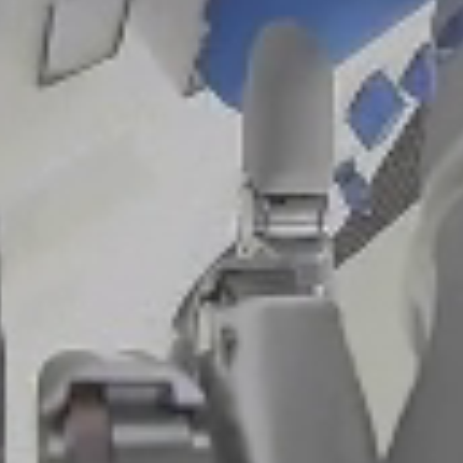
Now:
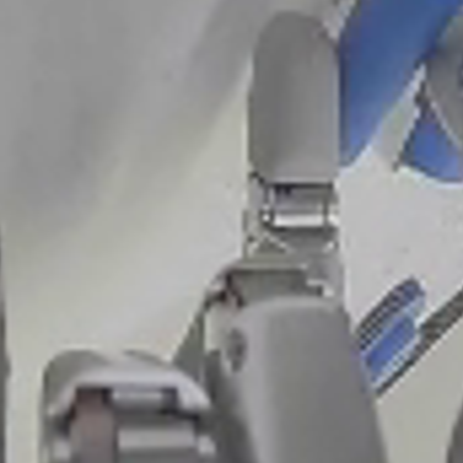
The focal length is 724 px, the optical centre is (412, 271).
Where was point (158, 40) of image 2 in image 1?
out of view
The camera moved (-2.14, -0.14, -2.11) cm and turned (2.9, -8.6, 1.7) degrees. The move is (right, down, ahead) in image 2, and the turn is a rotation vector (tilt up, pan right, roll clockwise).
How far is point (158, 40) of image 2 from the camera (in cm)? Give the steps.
In image 1: out of view, so can't triangulate
Estimated depth ≈ 11.1 cm
